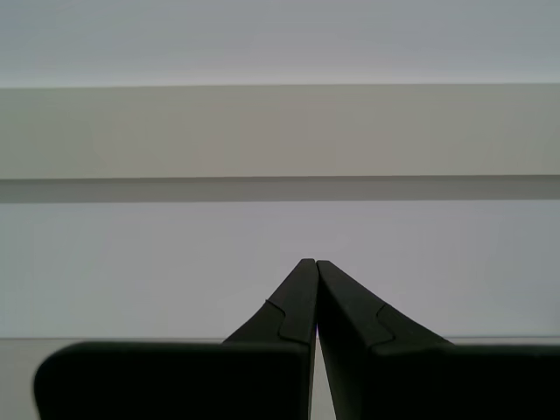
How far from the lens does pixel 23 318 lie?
0.532 meters

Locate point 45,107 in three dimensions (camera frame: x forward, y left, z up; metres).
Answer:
(0.404, 0.290, 0.126)

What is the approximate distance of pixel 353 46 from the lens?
403mm

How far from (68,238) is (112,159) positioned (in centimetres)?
16.2

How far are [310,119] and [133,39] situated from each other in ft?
0.760

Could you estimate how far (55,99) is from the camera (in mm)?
401

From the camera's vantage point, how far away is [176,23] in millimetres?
396

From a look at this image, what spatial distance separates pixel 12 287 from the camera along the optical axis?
0.515 meters

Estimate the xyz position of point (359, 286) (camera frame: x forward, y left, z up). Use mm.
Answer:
(82, -18, -18)

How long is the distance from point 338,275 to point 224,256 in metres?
0.428

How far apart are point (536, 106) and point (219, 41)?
391mm

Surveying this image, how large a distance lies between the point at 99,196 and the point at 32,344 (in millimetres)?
278

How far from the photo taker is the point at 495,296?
0.525 meters

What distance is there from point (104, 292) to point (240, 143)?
1.059 ft

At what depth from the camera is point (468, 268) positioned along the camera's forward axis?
51.1 centimetres

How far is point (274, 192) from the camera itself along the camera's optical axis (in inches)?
18.73

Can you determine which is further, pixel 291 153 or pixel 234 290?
pixel 234 290

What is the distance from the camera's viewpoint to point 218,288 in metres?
0.518

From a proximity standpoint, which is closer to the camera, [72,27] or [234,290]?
[72,27]

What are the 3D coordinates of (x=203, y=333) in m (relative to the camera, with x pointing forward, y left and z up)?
(0.541, 0.132, -0.196)
